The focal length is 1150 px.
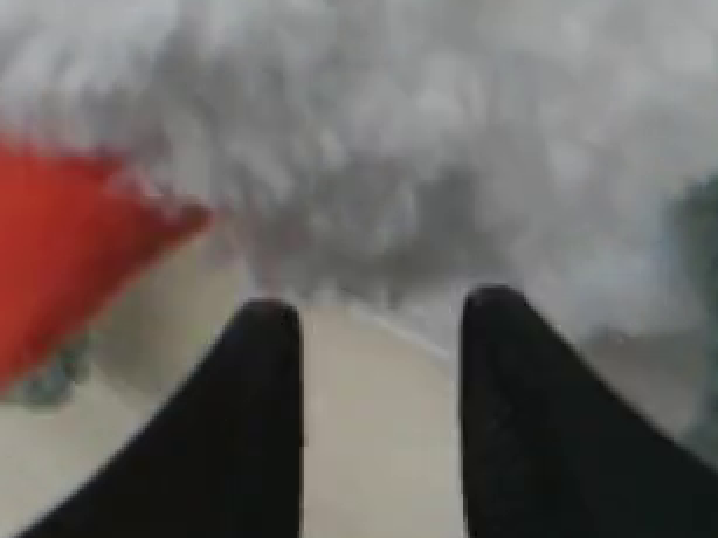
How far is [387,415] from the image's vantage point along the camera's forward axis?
0.838 feet

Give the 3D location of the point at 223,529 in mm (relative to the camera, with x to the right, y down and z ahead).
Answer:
(-9, 16, 76)

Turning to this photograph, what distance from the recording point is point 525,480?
0.090 meters

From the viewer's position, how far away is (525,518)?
0.091 m

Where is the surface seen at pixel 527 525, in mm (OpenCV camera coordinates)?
(13, 19, 90)

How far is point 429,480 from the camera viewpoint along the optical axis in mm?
253

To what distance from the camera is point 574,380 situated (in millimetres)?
98

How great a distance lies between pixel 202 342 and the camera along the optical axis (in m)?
0.269

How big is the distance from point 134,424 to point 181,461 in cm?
19.4

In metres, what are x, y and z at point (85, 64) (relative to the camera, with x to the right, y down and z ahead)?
(-0.021, -0.015, 0.086)

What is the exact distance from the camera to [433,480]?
0.252 metres

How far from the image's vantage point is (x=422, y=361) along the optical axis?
0.253 meters

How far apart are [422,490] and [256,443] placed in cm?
16.8

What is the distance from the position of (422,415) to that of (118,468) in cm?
17.1

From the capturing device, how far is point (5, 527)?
28.5 cm
